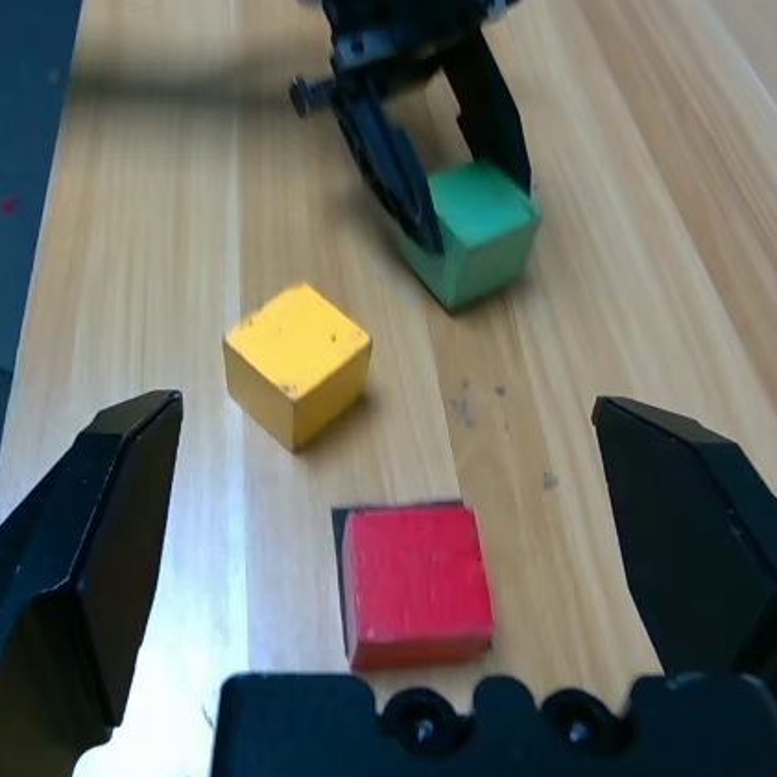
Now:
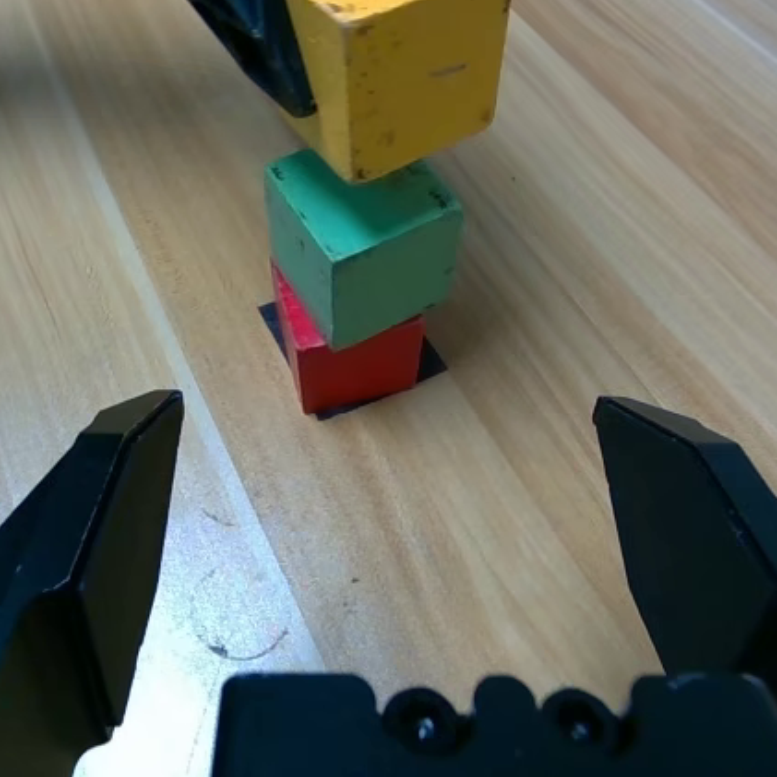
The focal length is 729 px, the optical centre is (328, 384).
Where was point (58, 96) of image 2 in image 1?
[226, 205]
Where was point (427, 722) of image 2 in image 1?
on the gripper
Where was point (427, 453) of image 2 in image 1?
hidden
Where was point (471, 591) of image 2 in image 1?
out of view
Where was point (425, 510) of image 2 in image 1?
out of view
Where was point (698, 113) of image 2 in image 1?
out of view
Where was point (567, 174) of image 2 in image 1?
hidden
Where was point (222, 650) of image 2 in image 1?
out of view
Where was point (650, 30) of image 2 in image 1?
out of view
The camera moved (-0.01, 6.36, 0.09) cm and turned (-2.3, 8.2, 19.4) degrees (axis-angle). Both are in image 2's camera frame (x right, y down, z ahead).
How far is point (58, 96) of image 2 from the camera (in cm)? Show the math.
In image 1: (226, 205)
Lens distortion: small
Corrected for the turn = (226, 205) rotated by (2.3, -8.2, -19.4) degrees = (55, 231)
Shift in y = 231 − 96 = 135 px
Pixels from centre = 231 − 384 = -153 px
Depth = (focal length × move down − pixels from centre × move ahead) / shift = (729 × 6.36 − (-153) × 0.09) / 135 = (4636.44 − (-13.77)) / 135 = 4650.21 / 135 = 34.4 cm
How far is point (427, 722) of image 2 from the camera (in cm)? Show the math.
In image 1: it moves with the camera, so can't triangulate
Depth by eye ≈ 6.3 cm
